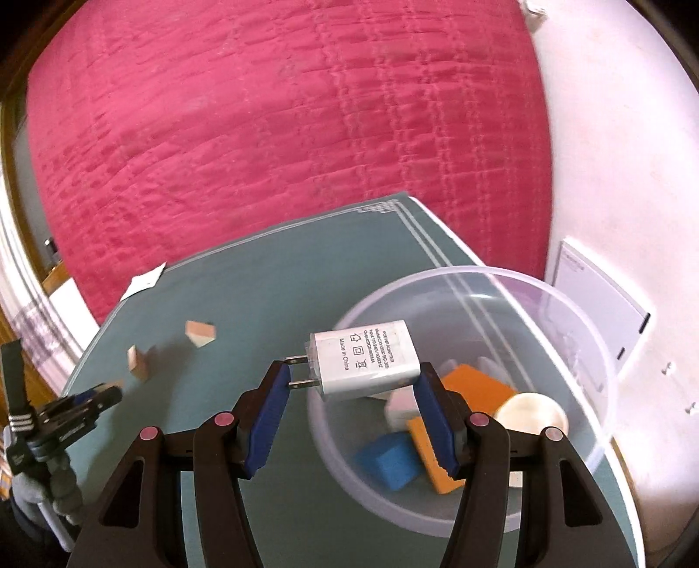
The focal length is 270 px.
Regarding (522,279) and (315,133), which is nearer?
(522,279)

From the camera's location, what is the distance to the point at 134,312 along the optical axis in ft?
1.47

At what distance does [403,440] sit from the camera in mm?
146

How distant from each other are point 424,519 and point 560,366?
164 mm

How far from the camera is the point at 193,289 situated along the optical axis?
0.44m

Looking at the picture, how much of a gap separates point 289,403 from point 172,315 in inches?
12.28

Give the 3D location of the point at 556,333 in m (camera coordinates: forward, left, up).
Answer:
(0.185, -0.181, -0.033)

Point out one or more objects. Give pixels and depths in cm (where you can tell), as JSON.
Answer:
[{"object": "clear plastic bowl", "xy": [581, 350]}, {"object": "white wall", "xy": [611, 175]}, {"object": "white power adapter", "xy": [365, 365], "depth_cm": 10.9}]

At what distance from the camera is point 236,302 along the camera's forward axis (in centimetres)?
36.6

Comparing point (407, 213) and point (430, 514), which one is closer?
point (430, 514)

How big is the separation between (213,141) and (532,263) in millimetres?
985

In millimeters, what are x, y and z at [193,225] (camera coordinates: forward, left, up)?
(595, 404, 182)

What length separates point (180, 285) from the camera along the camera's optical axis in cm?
47.5

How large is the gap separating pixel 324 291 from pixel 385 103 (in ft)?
1.52

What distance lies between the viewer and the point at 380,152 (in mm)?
553

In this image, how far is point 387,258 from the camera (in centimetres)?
35.8

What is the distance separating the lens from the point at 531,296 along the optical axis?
21.0 cm
